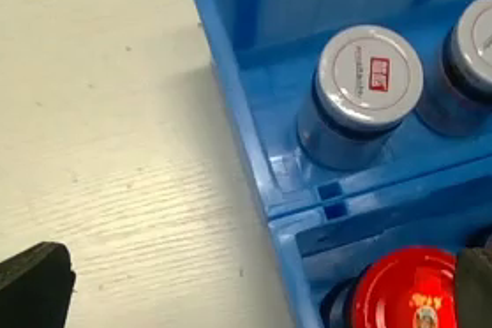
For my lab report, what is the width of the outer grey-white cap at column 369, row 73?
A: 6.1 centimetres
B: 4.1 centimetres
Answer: A
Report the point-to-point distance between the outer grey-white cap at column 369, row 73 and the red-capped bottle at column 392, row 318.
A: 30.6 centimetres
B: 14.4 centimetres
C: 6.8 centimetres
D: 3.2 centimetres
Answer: B
